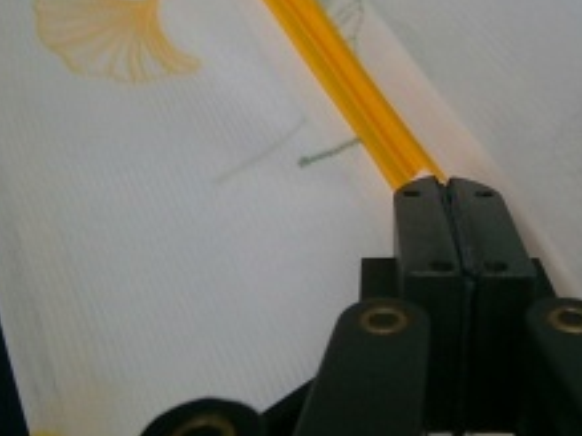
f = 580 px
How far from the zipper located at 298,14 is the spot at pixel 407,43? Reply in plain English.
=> Just about 3.1cm.
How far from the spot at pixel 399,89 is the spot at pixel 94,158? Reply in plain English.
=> Just about 7.7cm.
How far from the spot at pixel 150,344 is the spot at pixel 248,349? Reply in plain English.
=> Just about 2.0cm.
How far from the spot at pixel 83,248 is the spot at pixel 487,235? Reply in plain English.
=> Just about 9.2cm.
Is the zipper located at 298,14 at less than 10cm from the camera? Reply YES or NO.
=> NO
